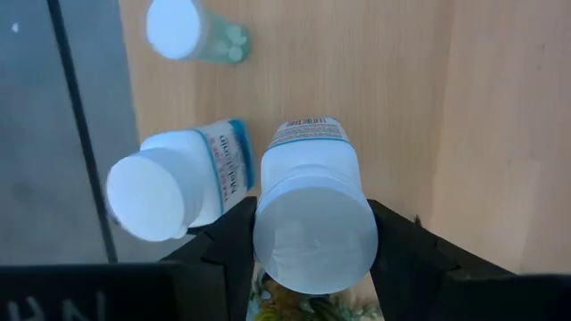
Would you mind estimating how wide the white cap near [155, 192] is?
Something like 39 millimeters.
